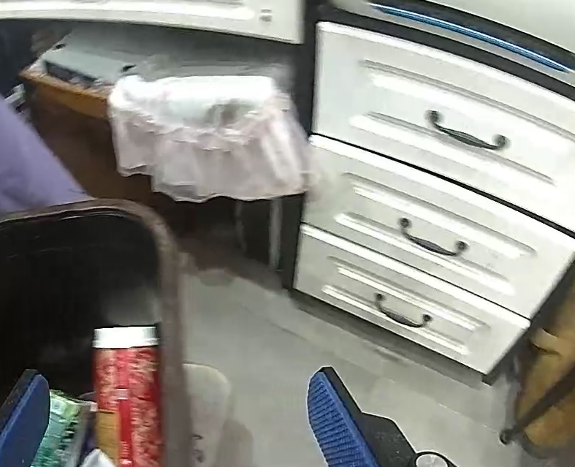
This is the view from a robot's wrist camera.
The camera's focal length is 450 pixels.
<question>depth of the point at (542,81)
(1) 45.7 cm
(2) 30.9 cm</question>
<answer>1</answer>
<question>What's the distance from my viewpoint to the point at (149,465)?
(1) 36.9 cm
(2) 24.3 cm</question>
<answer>1</answer>
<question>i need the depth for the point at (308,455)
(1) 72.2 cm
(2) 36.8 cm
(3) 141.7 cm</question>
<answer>1</answer>
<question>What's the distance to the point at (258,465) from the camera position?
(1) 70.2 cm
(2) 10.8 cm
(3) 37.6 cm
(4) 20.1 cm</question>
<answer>1</answer>
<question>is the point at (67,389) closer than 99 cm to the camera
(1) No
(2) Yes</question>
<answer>2</answer>
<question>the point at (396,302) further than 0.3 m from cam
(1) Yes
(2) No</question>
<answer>1</answer>
